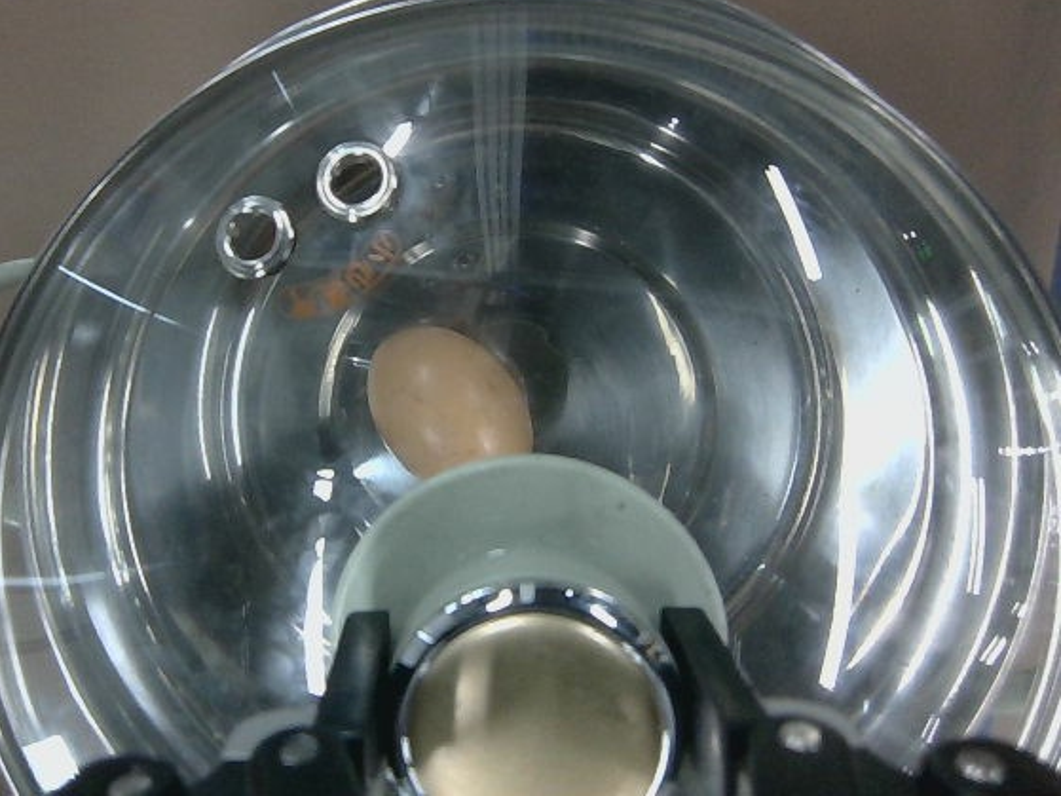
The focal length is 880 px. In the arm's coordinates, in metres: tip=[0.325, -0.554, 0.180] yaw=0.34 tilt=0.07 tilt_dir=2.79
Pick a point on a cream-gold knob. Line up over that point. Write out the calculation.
Cream-gold knob: pixel (530, 720)
Going straight down, the gripper lands at: (522, 658)
Error right in the picture ≈ 0.001 m
Error up in the picture ≈ 0.006 m (measured in the arm's xy plane; from this camera angle, the point appears below the landing spot)
Picture right, in the arm's axes = (cos(yaw), sin(yaw)) = (cos(0.34), sin(0.34)) = (0.943, 0.333)
Picture up, in the arm's axes = (-sin(yaw), cos(yaw)) = (-0.333, 0.943)
Move = error right × picture right + error up × picture up = 0.001 × (0.943, 0.333) + 0.006 × (-0.333, 0.943) = (-0.001, 0.006) m
Goal = tip + move = (0.325, -0.554) + (-0.001, 0.006) = (0.324, -0.548) m
Distance to move = √((-0.001)² + 0.006²) = 0.006 m
Already lined up (within 0.02 m)? 0.006 < 0.02, so yes
